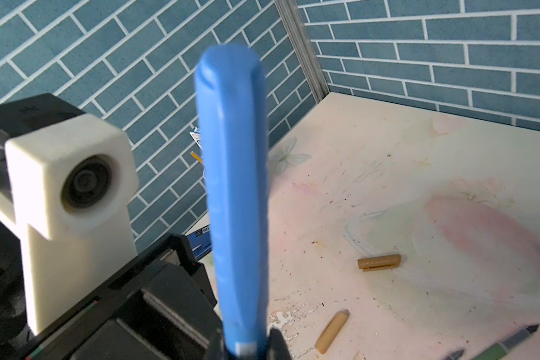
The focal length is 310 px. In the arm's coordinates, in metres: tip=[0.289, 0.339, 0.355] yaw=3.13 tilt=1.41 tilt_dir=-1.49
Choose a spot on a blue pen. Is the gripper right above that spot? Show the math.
Blue pen: at (246, 272)
Where the gripper would land: below the picture
Error right in the picture ≈ 0.020 m
Error up in the picture ≈ -0.005 m (measured in the arm's xy plane; from this camera angle, the point appears above the landing spot)
Picture right, in the arm's axes = (cos(yaw), sin(yaw)) = (cos(3.13), sin(3.13)) = (-1.000, 0.012)
Picture up, in the arm's axes = (-sin(yaw), cos(yaw)) = (-0.012, -1.000)
Move = error right × picture right + error up × picture up = 0.020 × (-1.000, 0.012) + (-0.005) × (-0.012, -1.000) = (-0.020, 0.005) m
Goal = tip + move = (0.289, 0.339) + (-0.020, 0.005) = (0.269, 0.344) m
Distance to move = √((-0.020)² + 0.005²) = 0.021 m
Lined up (within 0.02 m)? 0.021 ≥ 0.02, so no
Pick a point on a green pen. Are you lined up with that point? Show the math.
Green pen: at (500, 349)
Where the gripper would land: below the picture
Error right in the picture ≈ 0.125 m
Error up in the picture ≈ 0.105 m
Picture right, in the arm's axes = (cos(yaw), sin(yaw)) = (cos(3.13), sin(3.13)) = (-1.000, 0.012)
Picture up, in the arm's axes = (-sin(yaw), cos(yaw)) = (-0.012, -1.000)
Move = error right × picture right + error up × picture up = 0.125 × (-1.000, 0.012) + 0.105 × (-0.012, -1.000) = (-0.126, -0.103) m
Goal = tip + move = (0.289, 0.339) + (-0.126, -0.103) = (0.163, 0.236) m
Distance to move = √((-0.126)² + (-0.103)²) = 0.163 m
Lined up (within 0.02 m)? 0.163 ≥ 0.02, so no
